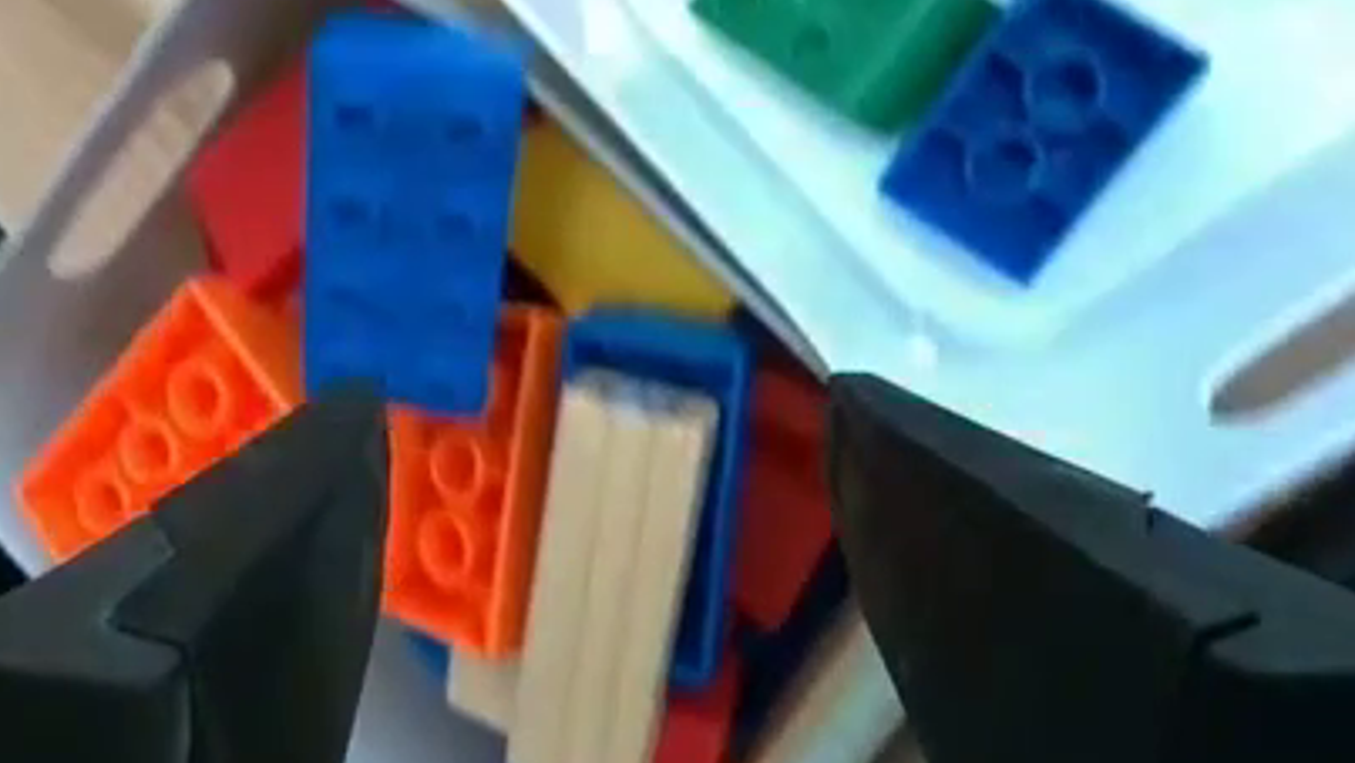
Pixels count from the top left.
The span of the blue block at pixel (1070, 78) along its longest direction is 4.9 centimetres.
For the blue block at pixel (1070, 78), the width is 3.2 centimetres.
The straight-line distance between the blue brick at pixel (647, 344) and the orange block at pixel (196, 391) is 8.6 centimetres.
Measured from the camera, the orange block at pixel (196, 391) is 20.7 centimetres away.
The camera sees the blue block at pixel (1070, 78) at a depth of 19.2 centimetres.
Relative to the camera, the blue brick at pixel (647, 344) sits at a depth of 19.5 centimetres.
